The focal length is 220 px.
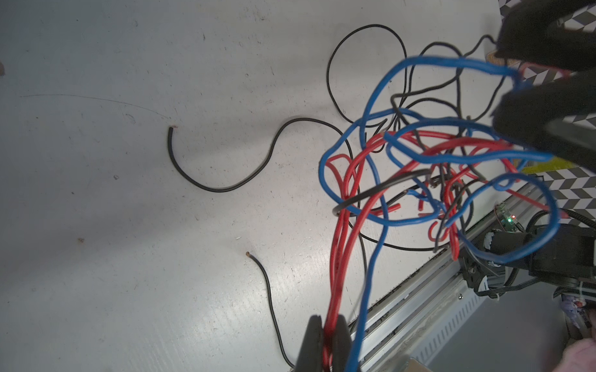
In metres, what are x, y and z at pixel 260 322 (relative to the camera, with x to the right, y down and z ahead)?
(-0.039, 0.136, 0.226)

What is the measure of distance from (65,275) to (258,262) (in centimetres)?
14.3

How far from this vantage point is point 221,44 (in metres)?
0.247

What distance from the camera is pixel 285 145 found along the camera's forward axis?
0.263 meters

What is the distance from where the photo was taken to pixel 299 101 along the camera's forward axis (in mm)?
276

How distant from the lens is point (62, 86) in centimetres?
19.5

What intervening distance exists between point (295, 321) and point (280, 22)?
328mm

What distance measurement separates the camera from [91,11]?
0.209 meters

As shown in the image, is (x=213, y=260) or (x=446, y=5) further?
(x=446, y=5)

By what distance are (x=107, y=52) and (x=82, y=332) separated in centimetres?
20.9

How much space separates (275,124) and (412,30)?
1.009 feet

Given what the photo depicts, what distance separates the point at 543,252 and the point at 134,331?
50.4 centimetres

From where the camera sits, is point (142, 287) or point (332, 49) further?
point (332, 49)

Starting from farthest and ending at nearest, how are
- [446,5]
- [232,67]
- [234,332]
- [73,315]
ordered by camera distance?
[446,5] > [232,67] > [234,332] > [73,315]

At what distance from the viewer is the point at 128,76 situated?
8.39 inches

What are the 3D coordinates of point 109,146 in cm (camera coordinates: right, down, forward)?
(-15.4, -2.9, 20.1)

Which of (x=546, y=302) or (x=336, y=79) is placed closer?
(x=336, y=79)

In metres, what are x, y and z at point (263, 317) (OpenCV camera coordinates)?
(-0.036, 0.133, 0.229)

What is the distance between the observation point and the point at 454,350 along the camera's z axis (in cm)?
31.1

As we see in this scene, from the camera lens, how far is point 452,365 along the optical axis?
304 mm

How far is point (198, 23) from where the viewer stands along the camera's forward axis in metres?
0.241

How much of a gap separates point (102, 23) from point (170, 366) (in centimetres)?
27.7

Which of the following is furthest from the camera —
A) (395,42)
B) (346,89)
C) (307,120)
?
(395,42)
